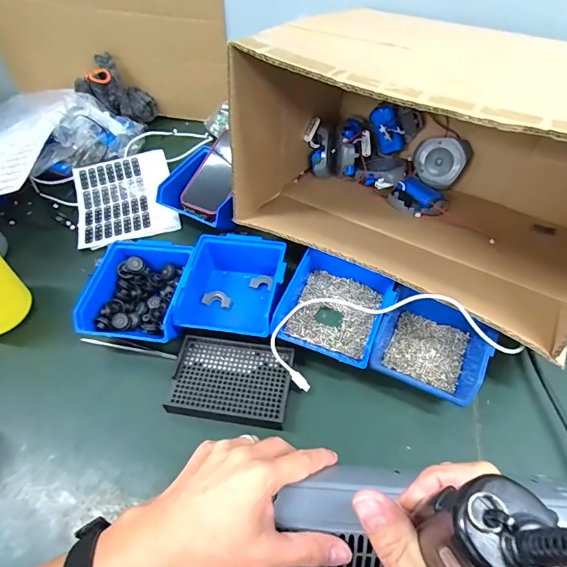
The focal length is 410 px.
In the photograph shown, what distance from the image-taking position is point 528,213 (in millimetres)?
612

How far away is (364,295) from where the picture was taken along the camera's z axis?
51.6cm

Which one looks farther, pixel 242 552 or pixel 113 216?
pixel 113 216

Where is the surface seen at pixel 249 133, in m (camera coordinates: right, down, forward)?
(-0.041, -0.185, 0.499)

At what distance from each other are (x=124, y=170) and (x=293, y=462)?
23.54 inches

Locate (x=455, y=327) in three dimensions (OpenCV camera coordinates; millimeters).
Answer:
(213, 54, 503)

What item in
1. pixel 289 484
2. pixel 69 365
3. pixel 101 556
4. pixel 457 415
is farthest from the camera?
pixel 69 365

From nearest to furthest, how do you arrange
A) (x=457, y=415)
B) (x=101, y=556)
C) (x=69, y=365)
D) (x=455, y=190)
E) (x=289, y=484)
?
1. (x=101, y=556)
2. (x=289, y=484)
3. (x=457, y=415)
4. (x=69, y=365)
5. (x=455, y=190)

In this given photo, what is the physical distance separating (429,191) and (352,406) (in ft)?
1.156

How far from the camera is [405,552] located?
196 mm

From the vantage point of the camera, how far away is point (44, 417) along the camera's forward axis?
0.474 m

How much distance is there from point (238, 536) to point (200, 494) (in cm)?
4.1

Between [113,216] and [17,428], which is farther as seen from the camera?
[113,216]

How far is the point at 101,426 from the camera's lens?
1.506ft

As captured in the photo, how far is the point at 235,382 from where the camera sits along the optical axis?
1.556ft

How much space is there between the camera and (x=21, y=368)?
0.519 m

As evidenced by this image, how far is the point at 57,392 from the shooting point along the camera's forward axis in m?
0.489

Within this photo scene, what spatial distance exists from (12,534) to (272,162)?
0.520 metres

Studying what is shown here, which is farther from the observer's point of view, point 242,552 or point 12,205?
point 12,205

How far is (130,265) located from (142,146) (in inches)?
13.23

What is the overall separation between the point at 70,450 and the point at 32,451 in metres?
0.043

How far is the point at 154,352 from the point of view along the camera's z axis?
0.506m

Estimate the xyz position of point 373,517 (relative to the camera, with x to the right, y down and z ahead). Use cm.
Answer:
(4.5, 11.8, 20.5)
